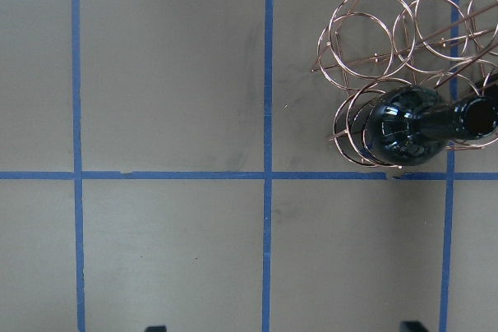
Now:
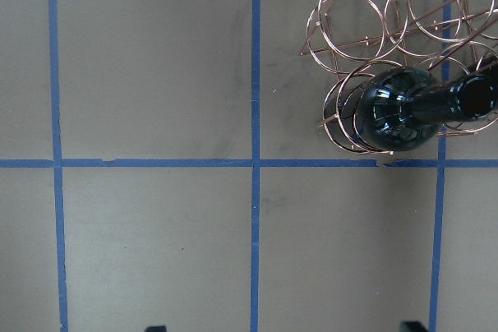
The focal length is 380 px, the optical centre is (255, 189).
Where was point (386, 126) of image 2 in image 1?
[394, 141]
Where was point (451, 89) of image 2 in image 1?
[455, 110]
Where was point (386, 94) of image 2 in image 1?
[394, 112]
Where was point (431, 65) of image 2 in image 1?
[438, 82]
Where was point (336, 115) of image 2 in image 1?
[346, 130]
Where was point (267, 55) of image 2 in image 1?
[279, 72]
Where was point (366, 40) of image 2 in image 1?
[375, 57]
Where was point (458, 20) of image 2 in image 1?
[465, 38]
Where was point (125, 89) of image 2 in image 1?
[143, 104]
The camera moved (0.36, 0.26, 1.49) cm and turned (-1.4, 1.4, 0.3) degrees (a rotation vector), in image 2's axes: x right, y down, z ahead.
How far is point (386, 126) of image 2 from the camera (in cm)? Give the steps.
In image 1: (394, 141)
Lens distortion: small
Without the rotation = (394, 141) rotated by (1.4, -1.4, -0.3) degrees = (384, 131)
Shift in y = 131 - 126 = 5 px, too small to triangulate
Depth by eye ≈ 31.0 cm
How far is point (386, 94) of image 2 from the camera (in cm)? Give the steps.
In image 1: (394, 112)
Lens distortion: small
Without the rotation = (394, 112) rotated by (1.4, -1.4, -0.3) degrees = (384, 102)
Shift in y = 102 - 94 = 8 px, too small to triangulate
Depth by eye ≈ 30.9 cm
